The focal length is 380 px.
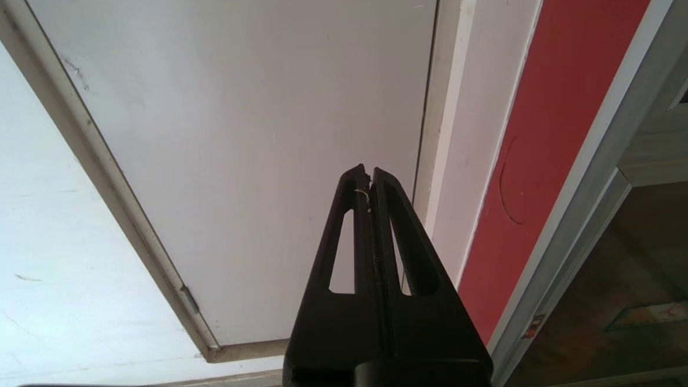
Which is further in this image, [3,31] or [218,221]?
[218,221]

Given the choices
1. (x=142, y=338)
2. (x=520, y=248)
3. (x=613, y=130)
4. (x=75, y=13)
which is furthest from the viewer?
(x=142, y=338)

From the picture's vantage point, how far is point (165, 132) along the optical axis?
1.812 feet

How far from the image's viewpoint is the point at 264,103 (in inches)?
21.45

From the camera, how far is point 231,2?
0.451 meters

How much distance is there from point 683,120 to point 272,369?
3.372 feet

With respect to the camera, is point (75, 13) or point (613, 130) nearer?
point (613, 130)

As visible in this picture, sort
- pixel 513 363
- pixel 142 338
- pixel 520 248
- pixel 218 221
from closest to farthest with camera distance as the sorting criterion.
pixel 520 248 → pixel 218 221 → pixel 513 363 → pixel 142 338

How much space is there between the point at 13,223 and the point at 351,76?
0.594 m

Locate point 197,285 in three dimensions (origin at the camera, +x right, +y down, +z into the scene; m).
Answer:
(-0.319, 0.198, 0.804)

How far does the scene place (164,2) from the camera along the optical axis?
0.441 m

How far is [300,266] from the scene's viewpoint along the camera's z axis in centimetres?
80.5

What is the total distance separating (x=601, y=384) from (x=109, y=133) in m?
1.183

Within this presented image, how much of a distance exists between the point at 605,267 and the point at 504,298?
0.507 feet

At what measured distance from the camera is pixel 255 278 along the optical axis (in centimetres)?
81.5

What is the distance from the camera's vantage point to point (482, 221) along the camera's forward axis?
0.698 meters

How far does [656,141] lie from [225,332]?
3.039 feet

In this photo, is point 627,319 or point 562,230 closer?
point 562,230

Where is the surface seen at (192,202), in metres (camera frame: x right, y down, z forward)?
(-0.265, 0.016, 0.648)

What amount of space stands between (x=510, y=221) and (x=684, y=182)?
0.686 ft

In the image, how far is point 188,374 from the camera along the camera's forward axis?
3.349ft

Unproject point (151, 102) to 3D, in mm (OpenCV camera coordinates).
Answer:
(-270, -127, 519)

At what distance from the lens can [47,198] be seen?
0.574 m
